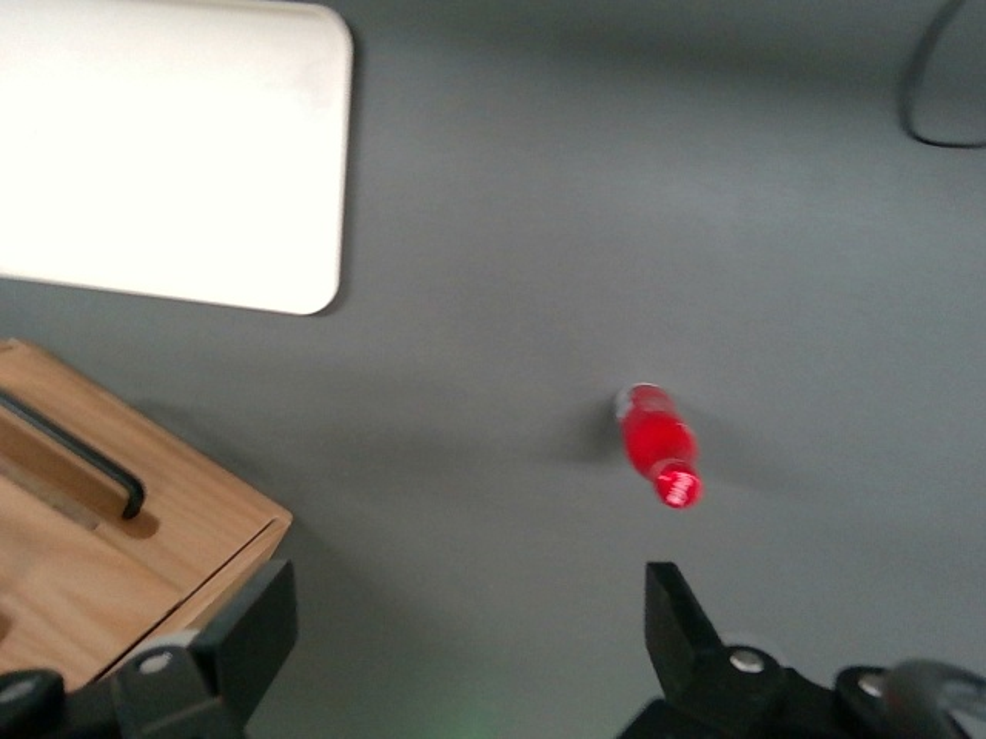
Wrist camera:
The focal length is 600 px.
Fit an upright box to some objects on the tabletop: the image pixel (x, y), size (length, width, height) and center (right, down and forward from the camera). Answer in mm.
- red bottle: [658, 444], [46, 41, 186], [128, 49, 472] mm

